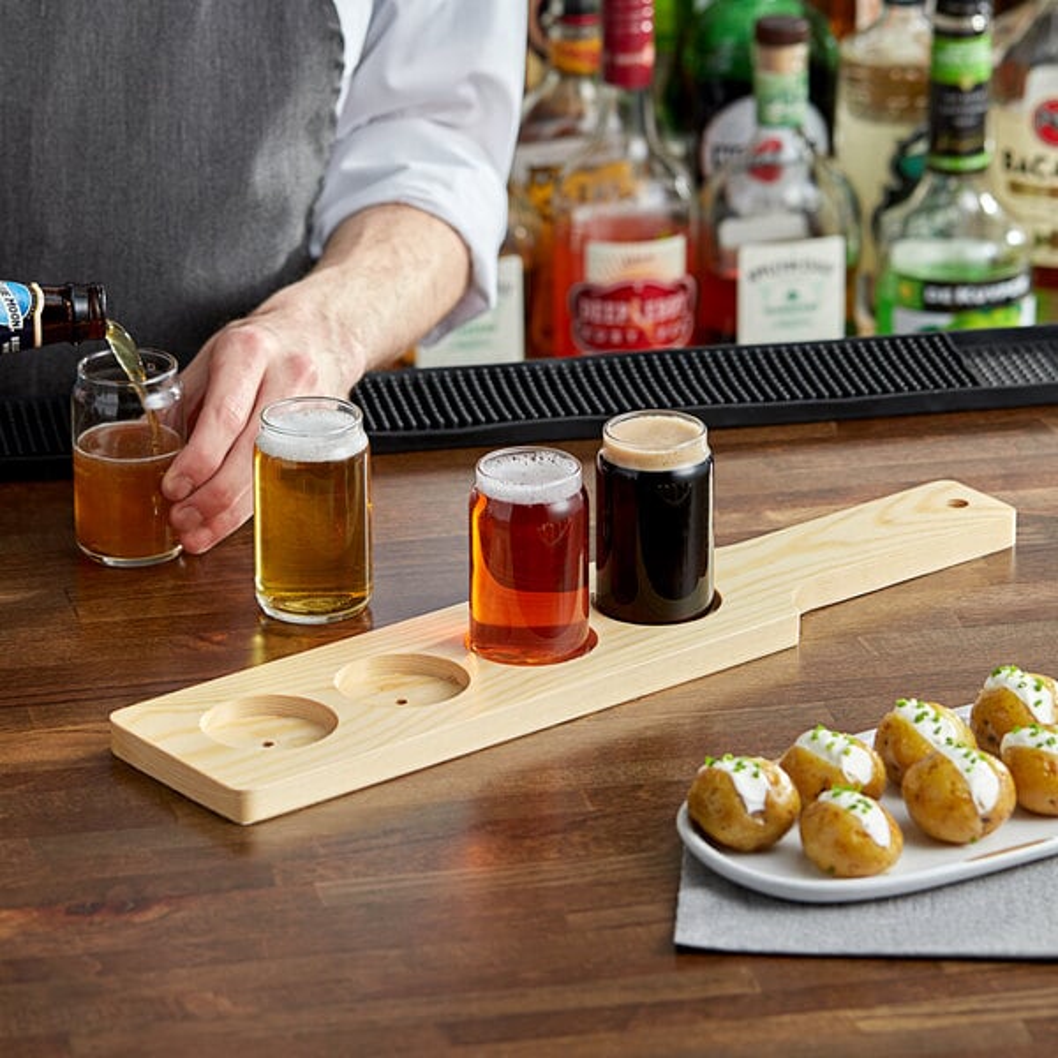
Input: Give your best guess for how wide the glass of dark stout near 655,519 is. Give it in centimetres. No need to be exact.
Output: That'd be about 5 centimetres.
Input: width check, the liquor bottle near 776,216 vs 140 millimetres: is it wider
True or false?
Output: false
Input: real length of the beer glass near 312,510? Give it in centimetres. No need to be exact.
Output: I make the beer glass near 312,510 about 10 centimetres.
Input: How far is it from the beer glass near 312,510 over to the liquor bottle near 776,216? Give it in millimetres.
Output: It's about 645 millimetres.
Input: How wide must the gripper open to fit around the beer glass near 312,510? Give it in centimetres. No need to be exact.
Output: 5 centimetres or so.
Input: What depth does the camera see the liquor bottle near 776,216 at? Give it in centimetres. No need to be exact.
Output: 204 centimetres, roughly.
